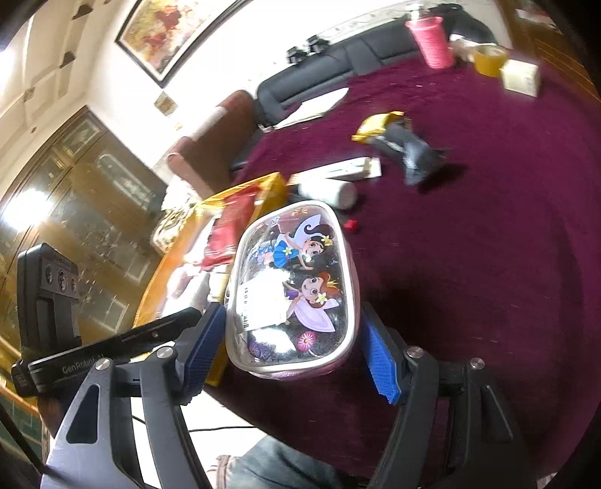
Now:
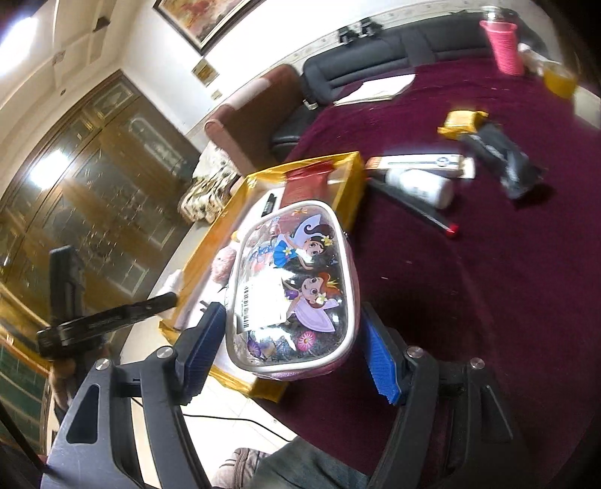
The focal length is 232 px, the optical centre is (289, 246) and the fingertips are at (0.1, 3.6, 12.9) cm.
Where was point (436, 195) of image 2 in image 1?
[336, 198]
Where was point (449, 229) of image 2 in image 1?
[347, 225]
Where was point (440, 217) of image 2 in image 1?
[342, 216]
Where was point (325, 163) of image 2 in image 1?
[253, 186]
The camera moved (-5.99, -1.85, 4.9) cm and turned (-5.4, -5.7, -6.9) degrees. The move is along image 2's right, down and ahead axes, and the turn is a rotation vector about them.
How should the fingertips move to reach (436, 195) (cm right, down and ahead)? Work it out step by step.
In image 1: (336, 198)
Lens distortion: too large to triangulate
Depth by eye ≈ 18.9 cm
Right of the camera ≈ 14.4 cm
Down from the camera ≈ -5.0 cm
From the fingertips = (right, down, depth) - fingertips = (14.4, -5.0, 18.9) - (0.1, 3.6, 12.9) = (14.3, -8.6, 6.0) cm
Is that point where the fingertips would close? no
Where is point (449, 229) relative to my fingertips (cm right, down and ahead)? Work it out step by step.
In image 1: (347, 225)
Lens distortion: too large to triangulate
Depth by eye ≈ 17.7 cm
Right of the camera ≈ 14.8 cm
Down from the camera ≈ -1.6 cm
From the fingertips = (right, down, depth) - fingertips = (14.8, -1.6, 17.7) - (0.1, 3.6, 12.9) = (14.7, -5.2, 4.8) cm
Is that point where the fingertips would close? no
